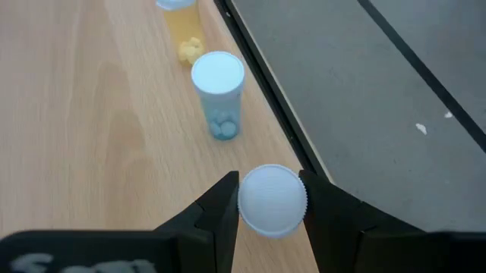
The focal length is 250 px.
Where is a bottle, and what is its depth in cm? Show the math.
Pixel: (272, 199)
Endpoints: (272, 164), (272, 237)
Span in pixels = 237 - 164 = 73 px
Physical span ~ 2.7 cm
Depth = focal length * physical span / span in pixels = 250 * 2.7 / 73 = 9.2 cm
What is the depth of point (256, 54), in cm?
22.1
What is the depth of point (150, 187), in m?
0.16
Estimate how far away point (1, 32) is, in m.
0.20
